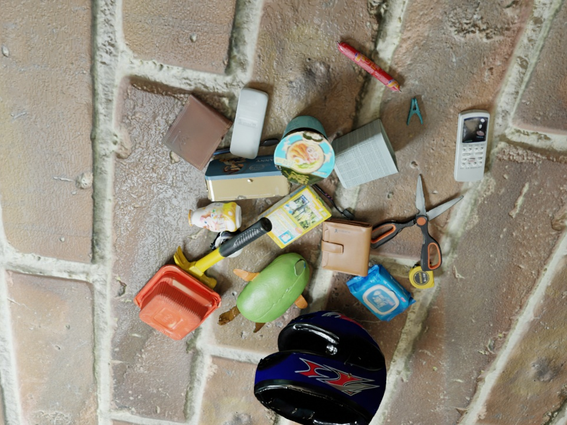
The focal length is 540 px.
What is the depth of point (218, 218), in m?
1.11
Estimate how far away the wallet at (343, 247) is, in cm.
118.4
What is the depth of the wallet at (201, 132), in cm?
106.3
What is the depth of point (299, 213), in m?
1.14
